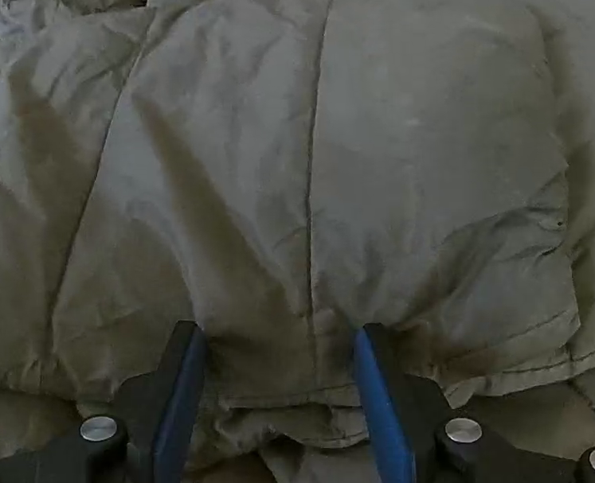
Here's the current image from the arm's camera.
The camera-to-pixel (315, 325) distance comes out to 0.115 meters.
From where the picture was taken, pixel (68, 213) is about 0.132 meters away.
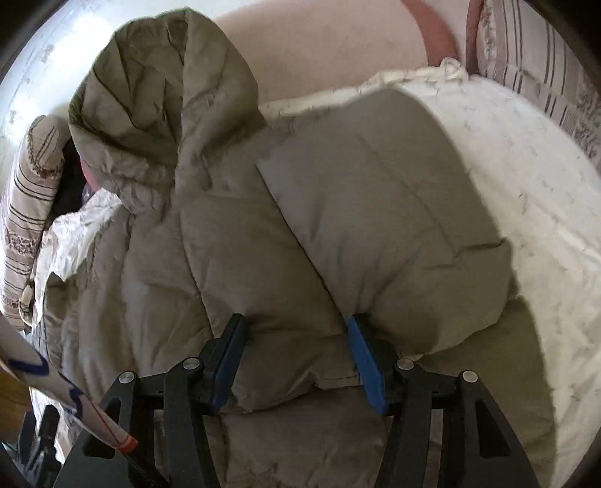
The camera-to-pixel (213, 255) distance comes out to 0.137 meters.
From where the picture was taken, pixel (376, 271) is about 0.100 meters away.
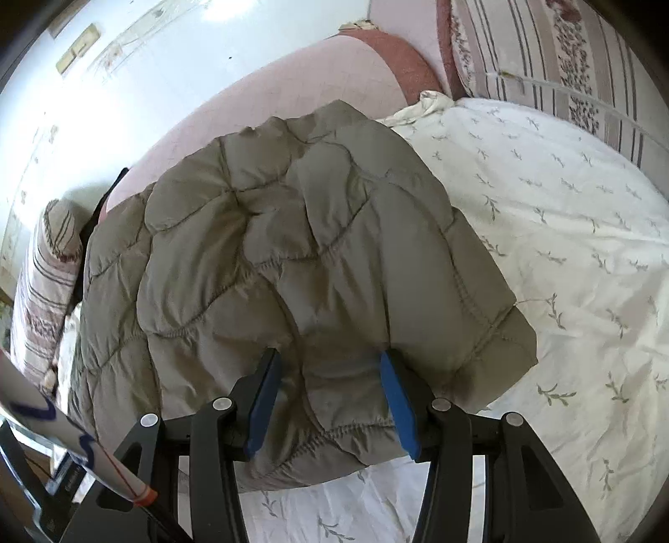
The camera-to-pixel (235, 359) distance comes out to 0.117 meters.
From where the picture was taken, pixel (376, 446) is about 0.097 meters away.
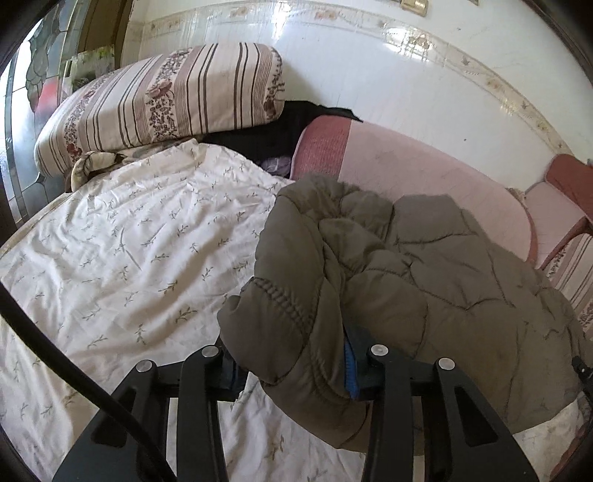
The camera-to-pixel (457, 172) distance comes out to 0.436 meters.
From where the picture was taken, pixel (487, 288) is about 0.161 meters away.
